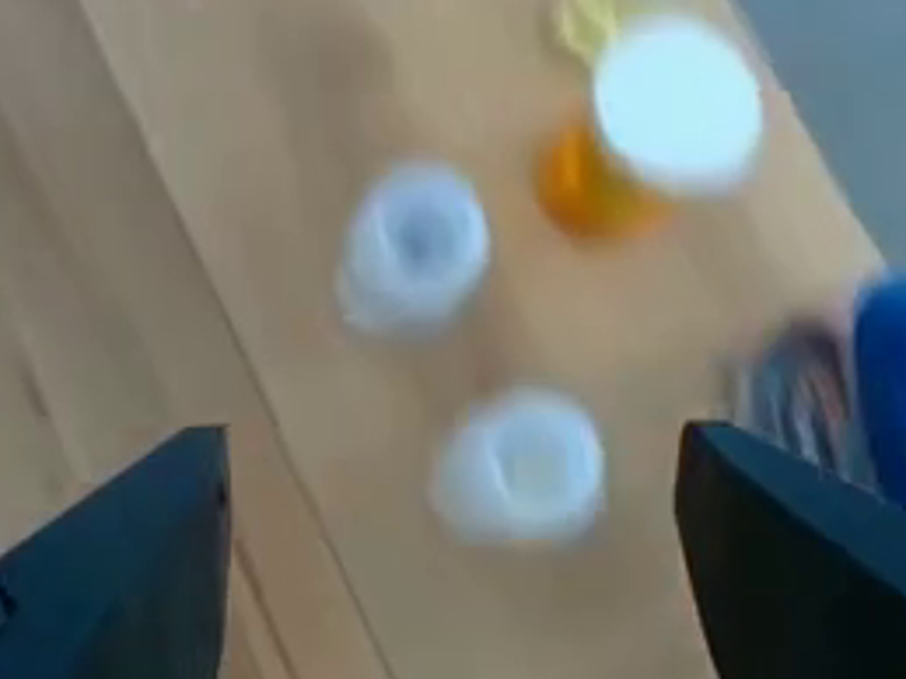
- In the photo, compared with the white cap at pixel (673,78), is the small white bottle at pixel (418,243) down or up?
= down
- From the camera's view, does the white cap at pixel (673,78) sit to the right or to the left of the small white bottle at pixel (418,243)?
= right
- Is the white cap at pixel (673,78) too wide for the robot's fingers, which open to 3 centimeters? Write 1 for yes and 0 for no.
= 1
